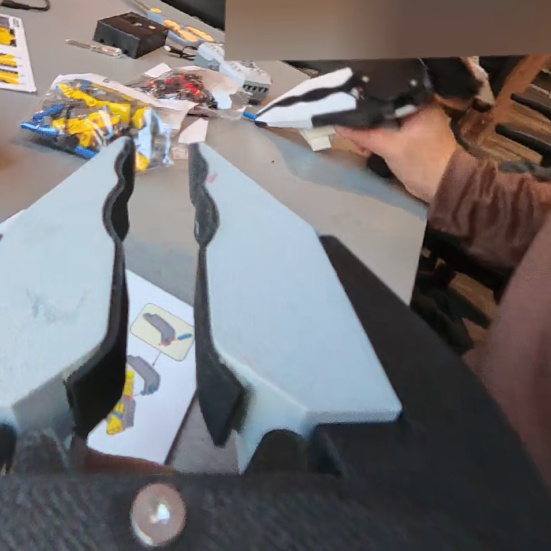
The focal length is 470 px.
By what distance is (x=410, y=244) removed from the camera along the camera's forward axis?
429 mm

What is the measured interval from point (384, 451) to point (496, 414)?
0.018 meters

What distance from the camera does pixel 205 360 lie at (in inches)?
3.04

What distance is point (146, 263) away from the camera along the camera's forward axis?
0.254 metres

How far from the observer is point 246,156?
0.416 meters

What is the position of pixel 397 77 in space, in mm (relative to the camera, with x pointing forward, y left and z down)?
(429, -107, -180)

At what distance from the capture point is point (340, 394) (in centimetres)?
7.4

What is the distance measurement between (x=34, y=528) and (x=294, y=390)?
0.037 meters

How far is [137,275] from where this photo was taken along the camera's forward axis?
0.800 ft

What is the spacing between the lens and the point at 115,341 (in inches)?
2.84

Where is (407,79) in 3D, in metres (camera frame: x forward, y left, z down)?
(0.424, -0.113, -0.175)

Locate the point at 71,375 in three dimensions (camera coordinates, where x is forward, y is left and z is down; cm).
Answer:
(6.6, 3.0, 1.4)

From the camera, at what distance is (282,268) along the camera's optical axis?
90mm

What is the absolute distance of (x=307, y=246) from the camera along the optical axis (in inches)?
3.78
